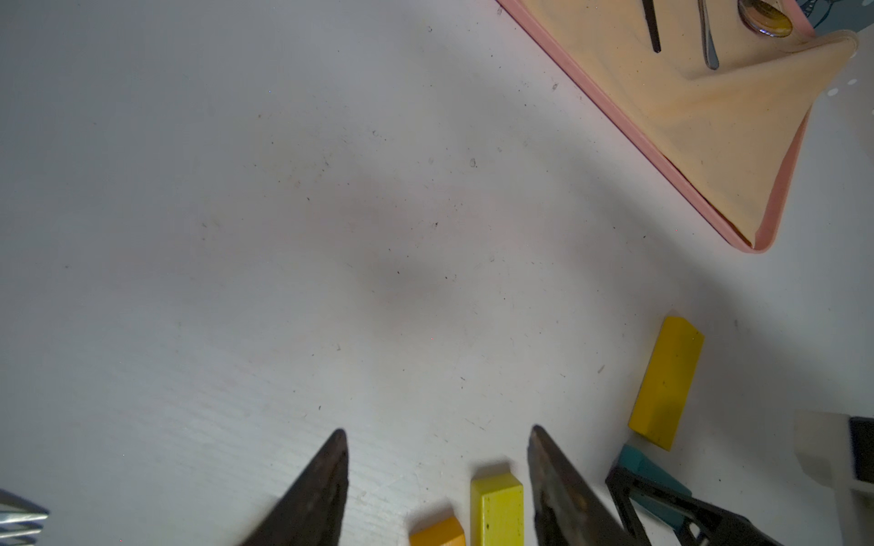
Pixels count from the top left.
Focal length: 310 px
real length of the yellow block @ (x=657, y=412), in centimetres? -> 9.0 centimetres
